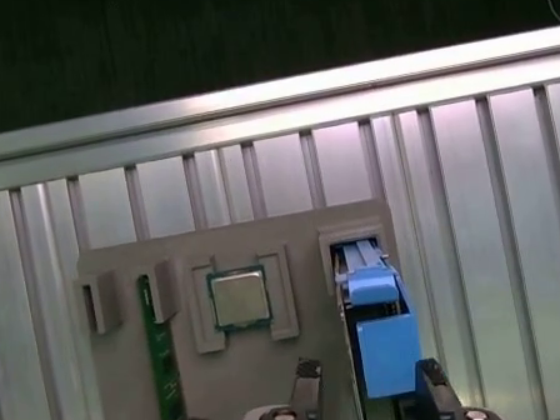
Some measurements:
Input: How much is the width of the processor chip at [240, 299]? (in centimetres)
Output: 3.5 cm
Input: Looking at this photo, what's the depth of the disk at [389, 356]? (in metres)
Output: Maybe 0.169 m.
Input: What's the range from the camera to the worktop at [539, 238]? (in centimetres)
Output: Approximately 32.8 cm.
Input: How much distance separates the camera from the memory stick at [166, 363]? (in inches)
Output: Close to 12.0 in.
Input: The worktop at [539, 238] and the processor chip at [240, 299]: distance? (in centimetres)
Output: ~19.8 cm
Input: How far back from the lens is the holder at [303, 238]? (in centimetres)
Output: About 31.9 cm from the camera.
